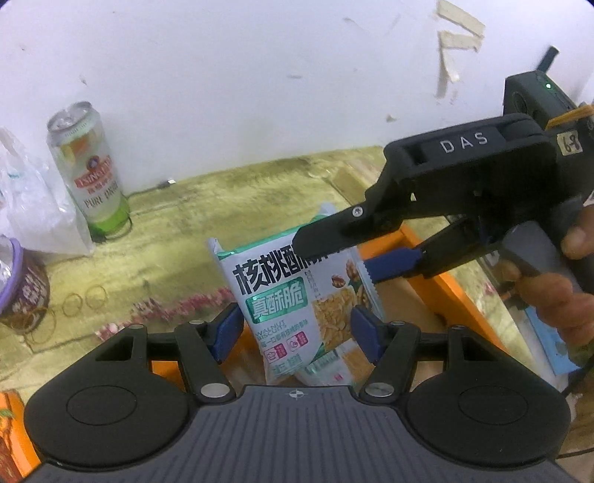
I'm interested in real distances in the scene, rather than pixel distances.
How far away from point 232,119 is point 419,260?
0.964 feet

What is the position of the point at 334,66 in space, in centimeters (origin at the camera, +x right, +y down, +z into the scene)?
(5.1, -25.6, 33.7)

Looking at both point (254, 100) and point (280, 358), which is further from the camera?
point (254, 100)

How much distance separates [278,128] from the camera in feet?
1.282

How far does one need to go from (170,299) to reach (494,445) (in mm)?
299

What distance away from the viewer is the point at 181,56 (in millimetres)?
234

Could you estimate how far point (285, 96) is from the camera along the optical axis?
348 mm

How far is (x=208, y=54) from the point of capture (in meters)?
0.247

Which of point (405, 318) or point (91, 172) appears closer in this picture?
point (91, 172)

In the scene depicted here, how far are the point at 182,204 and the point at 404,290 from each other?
31.5 centimetres

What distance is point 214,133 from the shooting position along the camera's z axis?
34.3 cm

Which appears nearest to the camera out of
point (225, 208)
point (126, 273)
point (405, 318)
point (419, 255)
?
point (419, 255)

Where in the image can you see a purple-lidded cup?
(22, 286)

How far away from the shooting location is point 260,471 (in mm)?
37

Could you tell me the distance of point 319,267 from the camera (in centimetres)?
17.0

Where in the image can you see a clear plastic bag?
[30,208]

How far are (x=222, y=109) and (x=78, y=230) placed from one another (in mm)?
231

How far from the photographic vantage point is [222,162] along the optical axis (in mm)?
392

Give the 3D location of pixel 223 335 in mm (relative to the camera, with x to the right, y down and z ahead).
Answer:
(-32, 38, 110)
